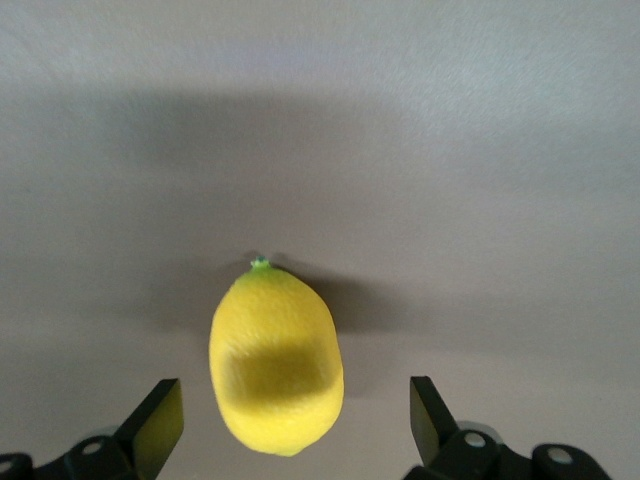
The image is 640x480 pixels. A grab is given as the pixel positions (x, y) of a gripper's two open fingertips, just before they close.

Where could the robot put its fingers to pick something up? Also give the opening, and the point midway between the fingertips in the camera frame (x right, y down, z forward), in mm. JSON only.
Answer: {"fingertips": [[204, 374], [356, 335]], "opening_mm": 81, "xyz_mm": [-22, 56, 191]}

